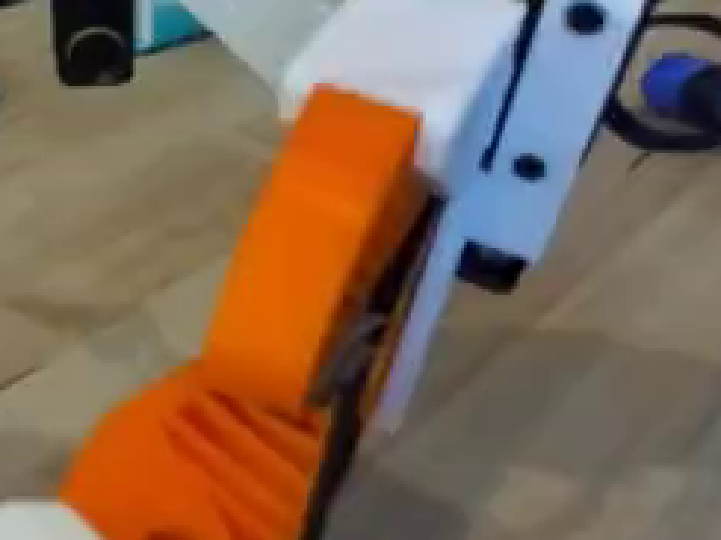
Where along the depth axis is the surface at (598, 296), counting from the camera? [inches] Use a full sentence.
The surface at (598, 296) has a depth from the camera of 20.8 in.
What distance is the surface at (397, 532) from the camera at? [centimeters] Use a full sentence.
Measured from the camera, the surface at (397, 532) is 38.2 cm away.
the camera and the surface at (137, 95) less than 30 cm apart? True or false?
False
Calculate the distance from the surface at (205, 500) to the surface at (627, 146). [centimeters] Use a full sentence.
The estimated distance from the surface at (627, 146) to the surface at (205, 500) is 53.4 cm.
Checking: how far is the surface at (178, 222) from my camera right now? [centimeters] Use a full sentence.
The distance from the camera to the surface at (178, 222) is 53.8 cm.
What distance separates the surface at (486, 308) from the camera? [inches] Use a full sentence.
The surface at (486, 308) has a depth from the camera of 20.0 in.
